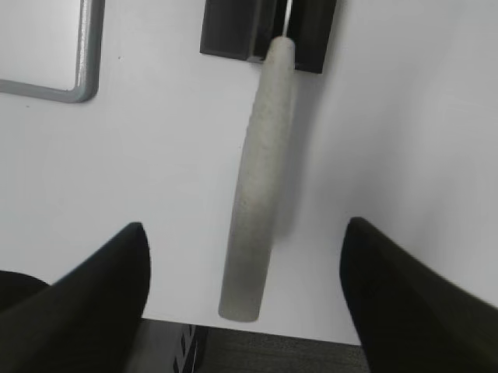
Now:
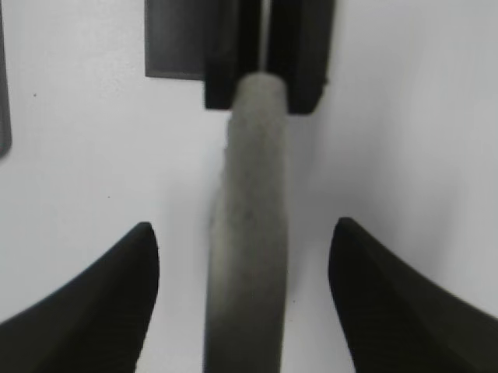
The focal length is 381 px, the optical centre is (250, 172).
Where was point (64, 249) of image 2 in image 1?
[124, 177]
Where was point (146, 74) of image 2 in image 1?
[201, 51]
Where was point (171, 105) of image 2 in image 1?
[215, 76]
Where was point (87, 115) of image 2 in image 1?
[154, 77]
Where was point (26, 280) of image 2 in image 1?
[92, 197]
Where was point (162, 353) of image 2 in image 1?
[185, 269]
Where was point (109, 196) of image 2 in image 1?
[162, 140]
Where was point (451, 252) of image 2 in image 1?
[417, 214]
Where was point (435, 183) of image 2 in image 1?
[408, 156]
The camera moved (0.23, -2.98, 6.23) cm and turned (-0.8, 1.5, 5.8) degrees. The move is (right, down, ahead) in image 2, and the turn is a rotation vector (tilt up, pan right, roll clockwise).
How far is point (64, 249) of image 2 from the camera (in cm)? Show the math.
Same point in image 1: (124, 177)
Lens distortion: small
With the camera's turn undone = (124, 177) rotated by (0.8, -1.5, -5.8) degrees = (114, 185)
Disparity in y = 185 - 249 = -64 px
Pixels from centre = 185 - 172 = 13 px
Depth = (focal length · move down - pixels from centre · move ahead) / disparity = (381 · (-2.98) - 13 · 6.23) / (-64) = (-1135.38 - 80.99) / (-64) = -1216.37 / (-64) = 19.0 cm
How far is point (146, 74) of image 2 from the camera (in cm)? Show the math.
Same point in image 1: (201, 51)
Lens distortion: small
With the camera's turn undone = (201, 51) rotated by (0.8, -1.5, -5.8) degrees = (178, 51)
Disparity in x = 178 - 146 = 32 px
Pixels from centre = 178 - 250 = -72 px
Depth = (focal length · move right - pixels from centre · move ahead) / disparity = (381 · 0.23 - (-72) · 6.23) / 32 = (87.63 - (-448.56)) / 32 = 536.19 / 32 = 16.8 cm
